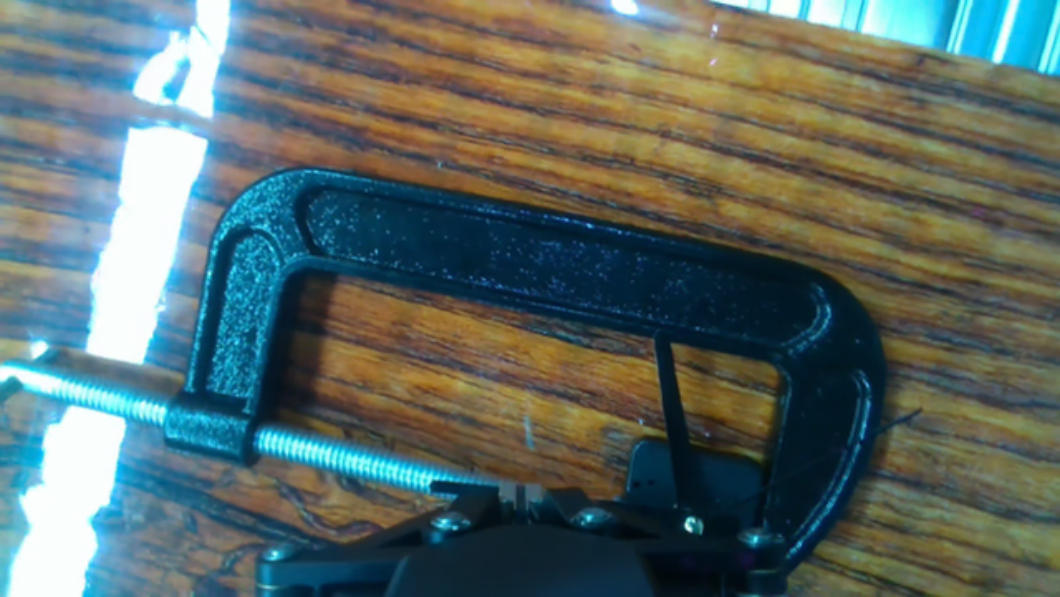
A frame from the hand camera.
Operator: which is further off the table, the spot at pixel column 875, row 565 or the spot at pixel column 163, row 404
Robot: The spot at pixel column 163, row 404
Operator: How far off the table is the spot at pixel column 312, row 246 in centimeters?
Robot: 1.5 centimeters
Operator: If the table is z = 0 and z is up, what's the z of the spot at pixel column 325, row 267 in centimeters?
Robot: 1.8 centimeters
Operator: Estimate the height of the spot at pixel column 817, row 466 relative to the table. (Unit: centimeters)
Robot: 1.6 centimeters
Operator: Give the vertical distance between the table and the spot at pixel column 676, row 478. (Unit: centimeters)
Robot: 2.7 centimeters
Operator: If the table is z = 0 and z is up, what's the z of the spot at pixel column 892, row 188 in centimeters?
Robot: 0.0 centimeters
